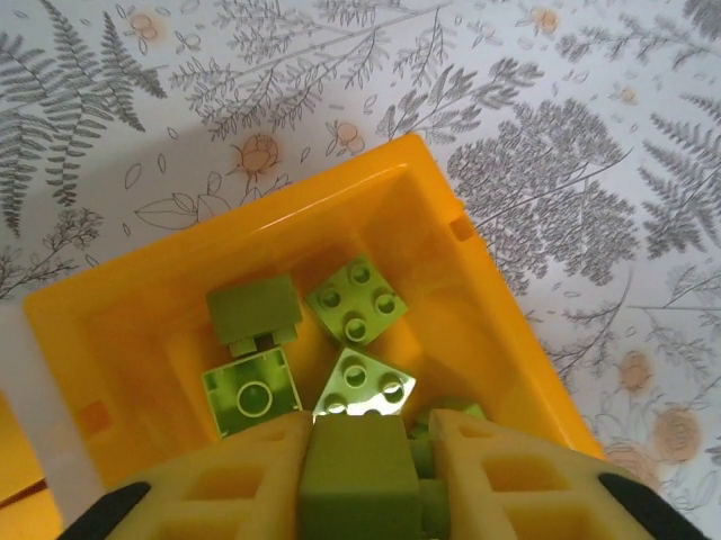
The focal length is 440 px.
Query: What's the depth of the spot at pixel x=611, y=494 in this frame? Round it.
Result: 6 centimetres.
Query: How far off is the spot at pixel x=258, y=303 from the spot at pixel x=107, y=43? Round it.
Result: 15 centimetres.
Query: Which is farther out, the spot at pixel x=455, y=182 or the spot at pixel x=258, y=303?
Result: The spot at pixel x=455, y=182.
Query: Is the spot at pixel x=314, y=19 less than 10 centimetres away from where the picture was taken? Return a boolean.
Result: False
Query: Find the depth of the spot at pixel x=10, y=167. Round it.
Result: 18 centimetres.
